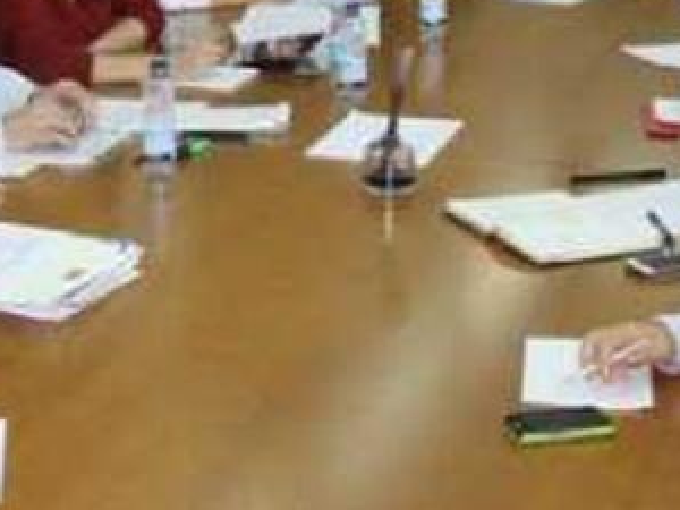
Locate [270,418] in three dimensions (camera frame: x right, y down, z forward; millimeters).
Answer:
(-77, 180, 2213)

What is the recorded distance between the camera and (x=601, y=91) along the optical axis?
157 inches

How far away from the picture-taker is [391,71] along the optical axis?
4.12 metres

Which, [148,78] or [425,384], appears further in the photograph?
[148,78]

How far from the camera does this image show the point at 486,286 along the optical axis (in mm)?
2719

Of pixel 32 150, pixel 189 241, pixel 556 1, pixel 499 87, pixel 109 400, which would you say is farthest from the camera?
pixel 556 1

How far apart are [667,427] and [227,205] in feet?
3.34

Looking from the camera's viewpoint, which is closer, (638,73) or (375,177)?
(375,177)

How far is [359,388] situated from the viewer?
232 cm

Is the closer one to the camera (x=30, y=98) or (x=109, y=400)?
(x=109, y=400)

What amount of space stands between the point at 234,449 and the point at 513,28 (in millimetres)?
2700

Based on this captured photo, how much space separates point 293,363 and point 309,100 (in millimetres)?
1515

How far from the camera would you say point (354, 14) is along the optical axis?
421 centimetres

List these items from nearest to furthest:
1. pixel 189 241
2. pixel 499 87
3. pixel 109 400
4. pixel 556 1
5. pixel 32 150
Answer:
pixel 109 400, pixel 189 241, pixel 32 150, pixel 499 87, pixel 556 1

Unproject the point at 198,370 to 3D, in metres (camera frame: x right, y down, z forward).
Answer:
(-0.17, 0.14, 2.35)

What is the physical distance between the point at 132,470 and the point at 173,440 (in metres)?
0.09

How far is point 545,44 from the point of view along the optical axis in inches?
176

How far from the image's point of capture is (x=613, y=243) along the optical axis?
289cm

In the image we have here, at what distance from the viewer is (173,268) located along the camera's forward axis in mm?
2738

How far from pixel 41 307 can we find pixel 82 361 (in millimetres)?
154

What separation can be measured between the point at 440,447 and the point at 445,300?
1.71 ft

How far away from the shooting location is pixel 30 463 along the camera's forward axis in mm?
2054

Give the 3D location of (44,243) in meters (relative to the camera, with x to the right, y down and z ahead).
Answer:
(-0.40, -0.01, 2.70)
